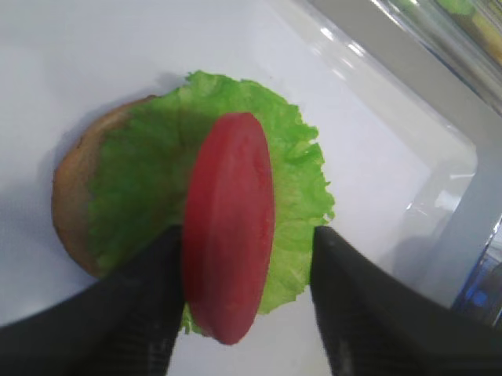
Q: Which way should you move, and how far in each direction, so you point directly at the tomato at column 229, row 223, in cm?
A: left: 0.6 / up: 1.5
